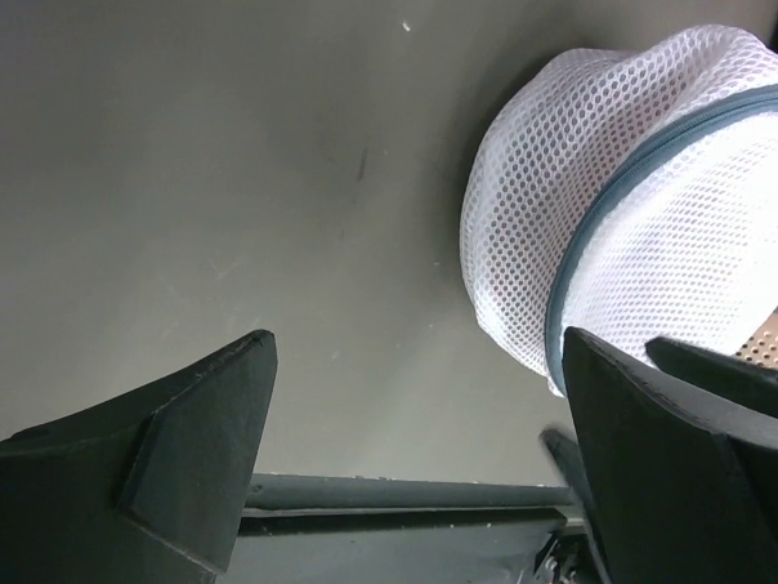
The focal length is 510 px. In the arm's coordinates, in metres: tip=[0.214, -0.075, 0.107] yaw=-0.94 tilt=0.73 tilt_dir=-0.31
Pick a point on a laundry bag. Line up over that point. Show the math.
Laundry bag: pixel (643, 196)
Where the gripper would land: (291, 240)
Gap right in the image ≈ 0.103 m
Gap up in the image ≈ 0.025 m
Image right, in the arm's axes = (cos(yaw), sin(yaw)) = (cos(-0.94), sin(-0.94)) = (0.590, -0.808)
Image up, in the arm's axes = (-sin(yaw), cos(yaw)) = (0.808, 0.590)
Move = gap right · image right + gap up · image up = 0.103 · (0.590, -0.808) + 0.025 · (0.808, 0.590) = (0.081, -0.068) m
Target = tip + move = (0.214, -0.075) + (0.081, -0.068) = (0.295, -0.143) m
Length of the move = √(0.081² + (-0.068)²) = 0.106 m
Lined up to begin with (within 0.02 m)? 0.106 ≥ 0.02, so no
